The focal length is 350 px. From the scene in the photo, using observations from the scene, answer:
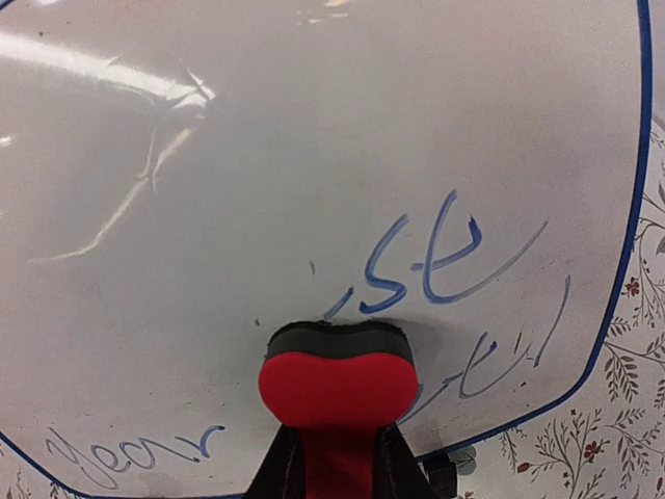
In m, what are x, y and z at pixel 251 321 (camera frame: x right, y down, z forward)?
(-0.021, 0.019, 0.090)

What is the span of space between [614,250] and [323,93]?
0.113m

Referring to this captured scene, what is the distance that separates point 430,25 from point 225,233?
0.208 feet

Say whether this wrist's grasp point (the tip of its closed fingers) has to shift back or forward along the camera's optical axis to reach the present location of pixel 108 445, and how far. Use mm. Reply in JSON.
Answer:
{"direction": "forward", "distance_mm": 18}

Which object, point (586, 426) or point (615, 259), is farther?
point (586, 426)

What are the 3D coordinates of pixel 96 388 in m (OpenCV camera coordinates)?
(-0.081, 0.048, 0.095)

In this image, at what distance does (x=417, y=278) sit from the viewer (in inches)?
3.58

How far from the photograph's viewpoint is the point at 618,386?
0.164 m

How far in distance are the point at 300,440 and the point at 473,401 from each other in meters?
0.077

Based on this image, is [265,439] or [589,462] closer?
[265,439]

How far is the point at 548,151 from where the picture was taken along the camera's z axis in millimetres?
79

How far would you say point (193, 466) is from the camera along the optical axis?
12.3 centimetres

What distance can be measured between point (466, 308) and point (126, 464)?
15.5cm

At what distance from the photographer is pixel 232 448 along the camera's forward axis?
11.8 cm

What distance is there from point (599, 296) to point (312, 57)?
13.0 centimetres

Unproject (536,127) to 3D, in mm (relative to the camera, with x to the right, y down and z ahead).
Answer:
(51, -30, 75)

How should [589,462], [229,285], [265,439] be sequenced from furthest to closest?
1. [589,462]
2. [265,439]
3. [229,285]

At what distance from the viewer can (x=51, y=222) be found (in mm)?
68

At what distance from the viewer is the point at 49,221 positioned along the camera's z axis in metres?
0.068

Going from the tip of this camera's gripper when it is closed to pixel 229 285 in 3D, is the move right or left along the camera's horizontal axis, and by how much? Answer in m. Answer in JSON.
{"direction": "left", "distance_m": 0.027}

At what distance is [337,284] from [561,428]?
180 millimetres

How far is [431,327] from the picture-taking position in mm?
101

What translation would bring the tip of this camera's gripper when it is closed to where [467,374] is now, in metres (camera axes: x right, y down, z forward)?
(0.046, -0.007, 0.022)

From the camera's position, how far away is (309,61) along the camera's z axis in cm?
6.3

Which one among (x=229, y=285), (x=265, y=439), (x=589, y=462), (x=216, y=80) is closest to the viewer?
(x=216, y=80)

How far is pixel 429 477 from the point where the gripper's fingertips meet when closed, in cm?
7.7

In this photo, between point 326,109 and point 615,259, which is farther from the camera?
point 615,259
